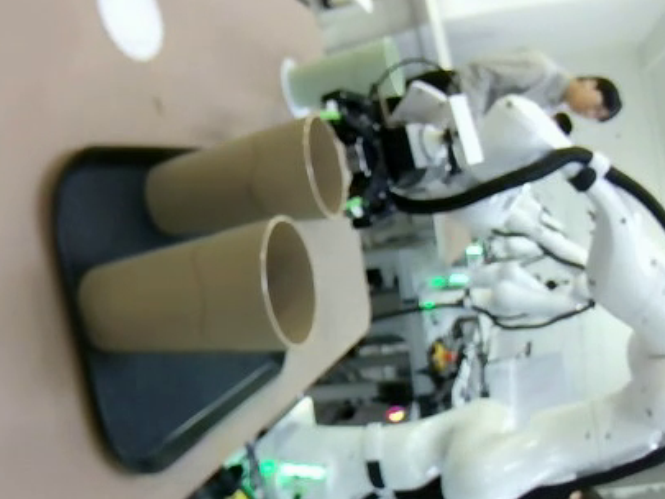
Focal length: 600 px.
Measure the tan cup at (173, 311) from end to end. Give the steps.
Actual size: about 16.7 cm
Edge pixels: (88, 335), (312, 274)
Size in pixels = sqrt((312 - 88)^2 + (335 - 274)^2) = 232 px
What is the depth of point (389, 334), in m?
2.42
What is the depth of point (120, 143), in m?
0.48
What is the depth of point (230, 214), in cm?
47.7
